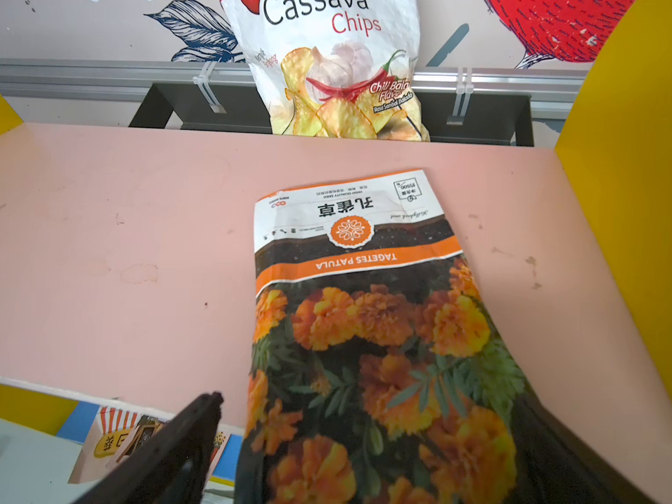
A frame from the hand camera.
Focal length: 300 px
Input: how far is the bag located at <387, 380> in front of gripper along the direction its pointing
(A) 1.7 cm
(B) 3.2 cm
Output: (A)
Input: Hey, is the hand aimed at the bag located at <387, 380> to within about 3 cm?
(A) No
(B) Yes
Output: (B)
